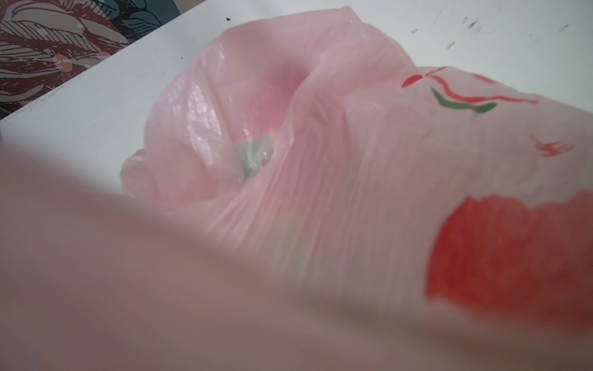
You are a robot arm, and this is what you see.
- Is the separation between point 109,91 and the camera under 50 cm?
- yes
- i need the depth for point 113,114
Measure in centimetres. No need to be exact.
- 23 cm
- depth from camera for point 63,172
Measure in centimetres. No need to be exact.
- 21 cm
- please estimate depth for point 122,101
Measure in centimetres. No need to be exact.
- 23 cm
